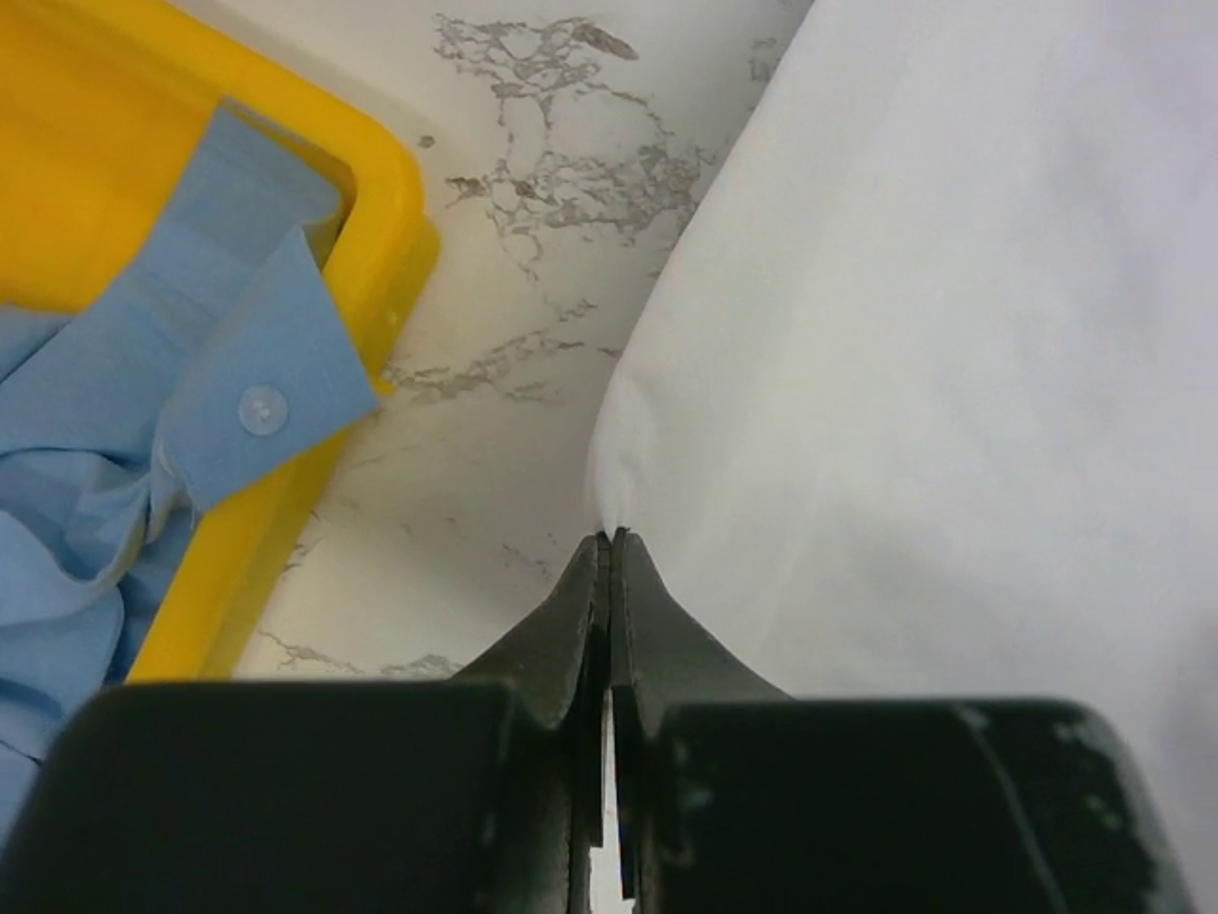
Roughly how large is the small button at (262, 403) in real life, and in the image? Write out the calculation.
Actual size ~ 1.2 cm
Opposite edges: (262, 385), (262, 435)
Apparent size = 435 - 385 = 50 px
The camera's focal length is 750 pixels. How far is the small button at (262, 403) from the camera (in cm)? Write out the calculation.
Depth = focal length * actual size / apparent size = 750 * 1.2 / 50 = 18.0 cm
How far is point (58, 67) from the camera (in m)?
0.235
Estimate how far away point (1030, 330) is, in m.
0.204
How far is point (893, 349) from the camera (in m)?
0.206
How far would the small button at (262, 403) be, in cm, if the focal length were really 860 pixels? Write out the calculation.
Depth = focal length * actual size / apparent size = 860 * 1.2 / 50 = 20.6 cm
